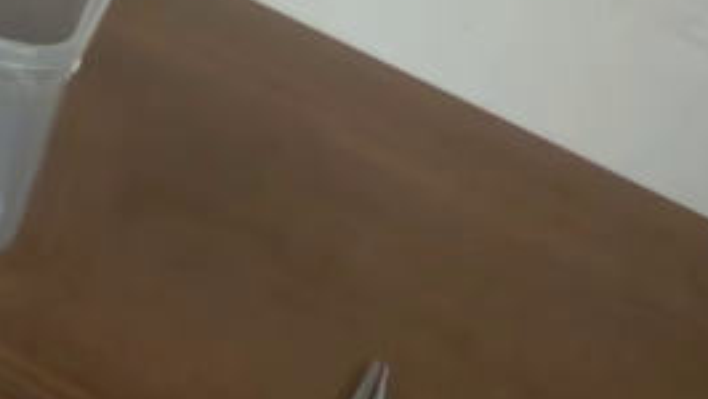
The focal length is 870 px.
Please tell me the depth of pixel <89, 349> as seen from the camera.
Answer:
32.7 centimetres
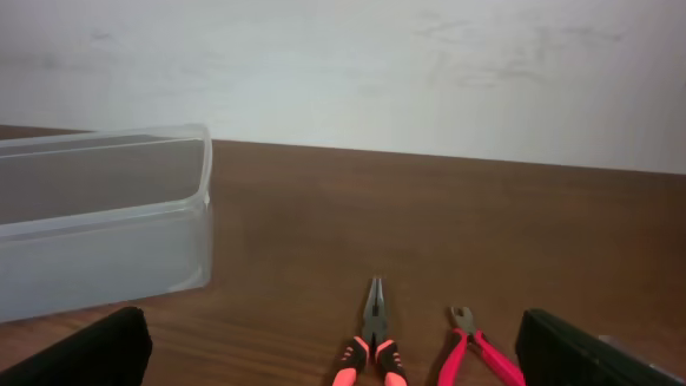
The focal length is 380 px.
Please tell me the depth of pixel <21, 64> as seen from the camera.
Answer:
66.5 centimetres
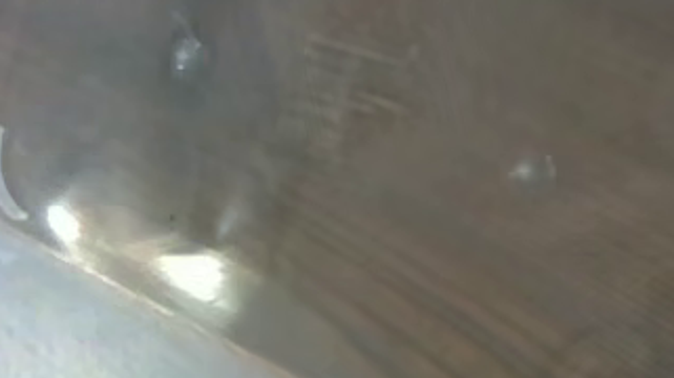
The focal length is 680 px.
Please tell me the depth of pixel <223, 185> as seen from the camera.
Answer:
22.1 centimetres
